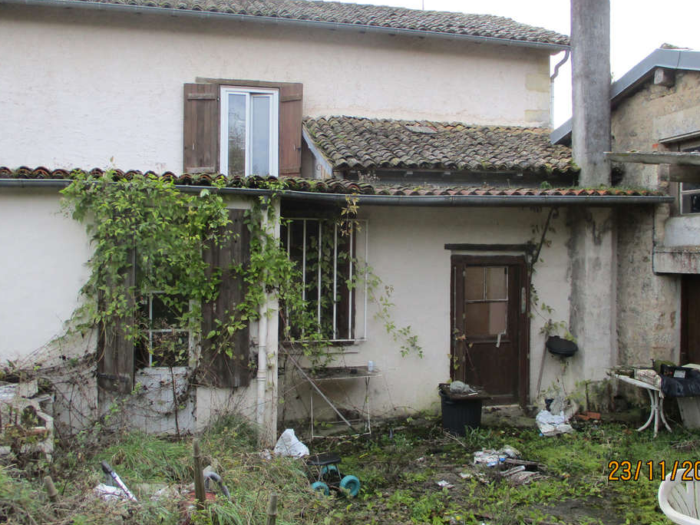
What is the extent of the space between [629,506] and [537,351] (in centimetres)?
357

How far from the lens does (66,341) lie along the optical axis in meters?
6.94

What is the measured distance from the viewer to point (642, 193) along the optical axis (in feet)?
27.4

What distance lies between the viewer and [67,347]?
6950 millimetres

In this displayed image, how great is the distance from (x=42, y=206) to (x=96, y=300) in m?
1.15

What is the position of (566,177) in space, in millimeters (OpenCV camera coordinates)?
(3316, -1302, 9544)

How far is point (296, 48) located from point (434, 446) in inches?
262

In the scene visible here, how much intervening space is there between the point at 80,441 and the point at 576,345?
6681 mm

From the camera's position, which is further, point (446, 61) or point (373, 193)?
point (446, 61)

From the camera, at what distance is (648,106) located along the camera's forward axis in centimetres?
888

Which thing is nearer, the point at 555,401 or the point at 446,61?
the point at 555,401

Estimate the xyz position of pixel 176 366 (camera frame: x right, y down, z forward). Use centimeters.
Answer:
(-198, 118, 730)

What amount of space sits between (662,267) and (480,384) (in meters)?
3.03

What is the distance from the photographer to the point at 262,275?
732 centimetres

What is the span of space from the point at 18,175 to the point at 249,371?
10.5 ft

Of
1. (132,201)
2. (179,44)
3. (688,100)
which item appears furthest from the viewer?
(179,44)

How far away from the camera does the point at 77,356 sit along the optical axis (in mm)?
6960

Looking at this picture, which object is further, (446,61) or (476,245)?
(446,61)

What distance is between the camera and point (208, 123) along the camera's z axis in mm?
9907

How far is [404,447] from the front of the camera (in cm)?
782

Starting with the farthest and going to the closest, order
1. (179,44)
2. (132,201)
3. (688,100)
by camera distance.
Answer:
(179,44), (688,100), (132,201)

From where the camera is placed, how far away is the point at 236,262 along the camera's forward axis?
7271 mm

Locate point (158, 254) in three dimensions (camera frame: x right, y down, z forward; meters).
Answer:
(-2.09, -0.09, 7.00)
